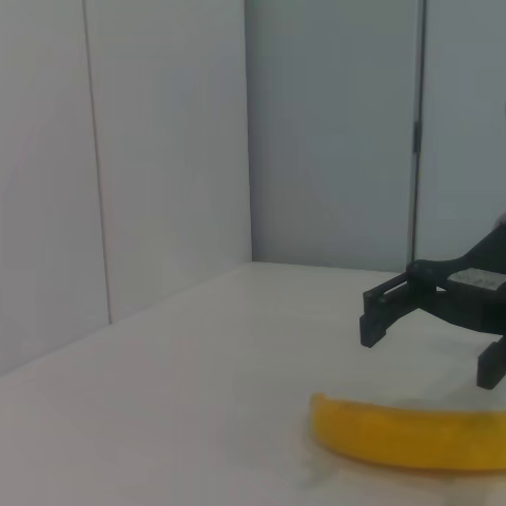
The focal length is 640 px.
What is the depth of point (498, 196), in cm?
88.1
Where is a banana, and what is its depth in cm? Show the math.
Location: (414, 432)
Endpoints: (406, 468), (411, 409)
Size in the image = √((411 - 406)² + (468 - 409)²) = 59 px
True size ≈ 3.8 cm
Distance = focal length · true size / size in the image = 640 · 3.8 / 59 = 41.2 cm
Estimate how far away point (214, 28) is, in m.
0.90
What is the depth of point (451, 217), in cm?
91.6
